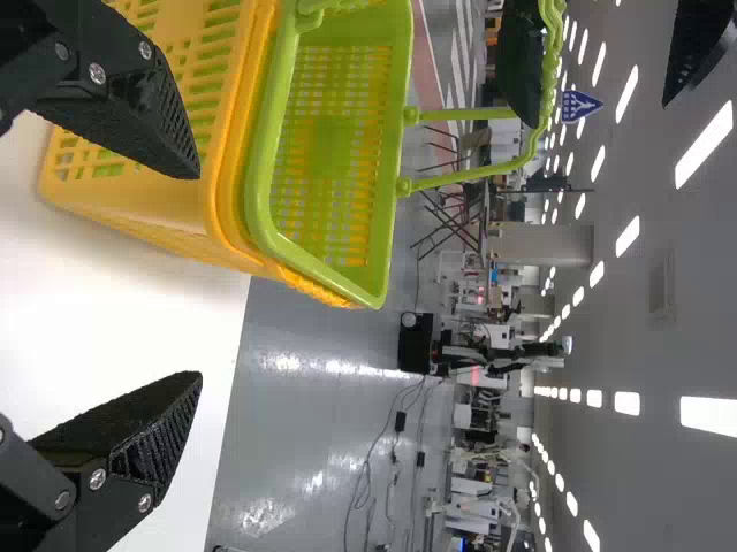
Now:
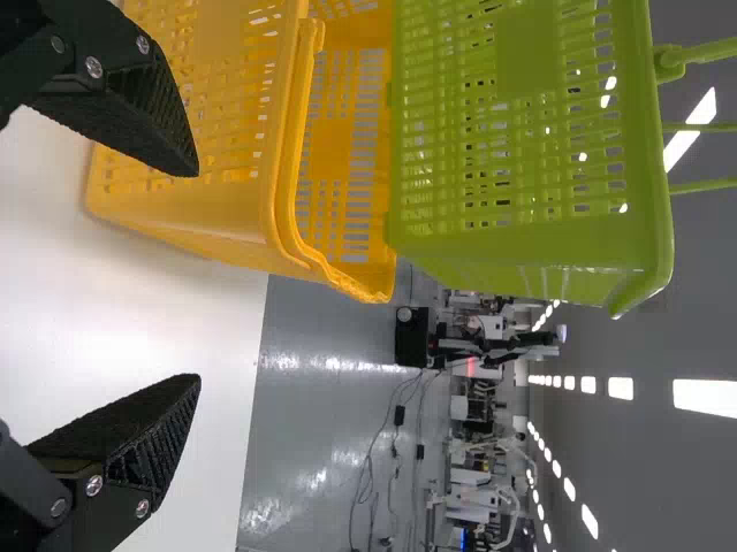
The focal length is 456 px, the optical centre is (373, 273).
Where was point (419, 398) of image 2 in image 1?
[421, 405]
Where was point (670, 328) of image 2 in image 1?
[679, 344]
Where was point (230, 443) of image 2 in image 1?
[203, 444]
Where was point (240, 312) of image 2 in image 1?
[219, 312]
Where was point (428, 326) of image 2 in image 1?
[433, 332]
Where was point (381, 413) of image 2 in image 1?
[382, 418]
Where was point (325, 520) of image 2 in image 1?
[319, 524]
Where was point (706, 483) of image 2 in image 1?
[712, 505]
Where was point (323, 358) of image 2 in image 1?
[323, 360]
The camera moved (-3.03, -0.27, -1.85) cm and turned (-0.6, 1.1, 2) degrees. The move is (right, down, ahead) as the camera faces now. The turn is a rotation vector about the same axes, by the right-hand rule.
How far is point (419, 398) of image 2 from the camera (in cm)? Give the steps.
Same point in image 1: (421, 405)
Lens distortion: small
Without the rotation = (421, 405) rotated by (0.6, -1.1, -2) degrees = (417, 398)
Disparity in x = 417 − 419 = -2 px, too small to triangulate
Estimated depth ≈ 591.8 cm
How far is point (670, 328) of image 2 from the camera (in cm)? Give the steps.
Same point in image 1: (679, 344)
Lens distortion: small
Without the rotation = (679, 344) rotated by (0.6, -1.1, -2) degrees = (668, 328)
Disparity in x = 668 − 670 = -2 px, too small to triangulate
Estimated depth ≈ 455.4 cm
